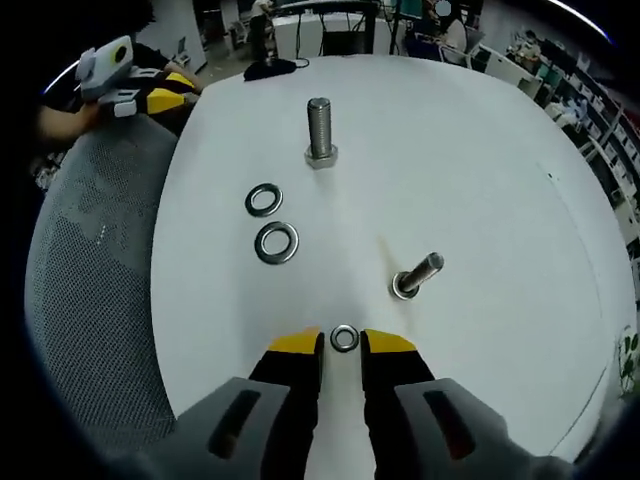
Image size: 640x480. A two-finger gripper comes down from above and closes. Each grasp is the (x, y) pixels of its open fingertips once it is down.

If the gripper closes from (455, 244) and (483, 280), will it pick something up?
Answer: No

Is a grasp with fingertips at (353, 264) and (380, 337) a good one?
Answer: No

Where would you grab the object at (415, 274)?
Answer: [[400, 256], [432, 297]]

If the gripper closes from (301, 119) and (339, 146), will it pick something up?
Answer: Yes

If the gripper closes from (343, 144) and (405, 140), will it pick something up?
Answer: No

